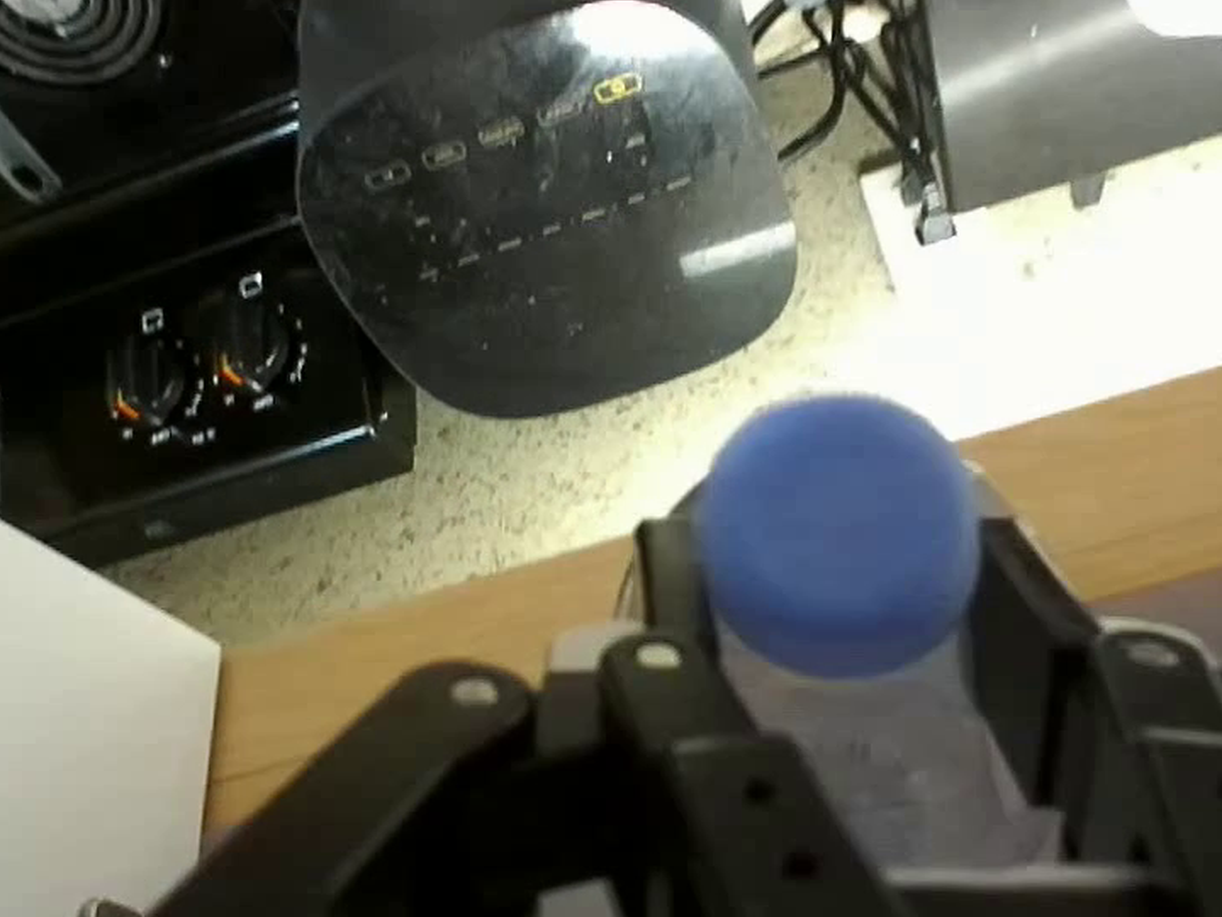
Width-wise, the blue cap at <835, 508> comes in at 0.034 meters.
